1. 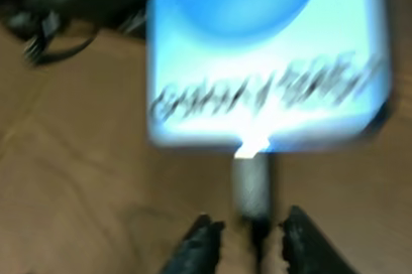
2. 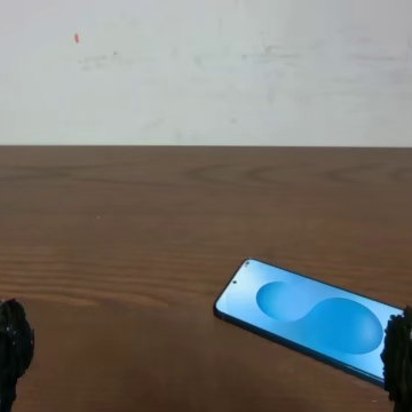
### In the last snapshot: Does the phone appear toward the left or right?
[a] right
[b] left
a

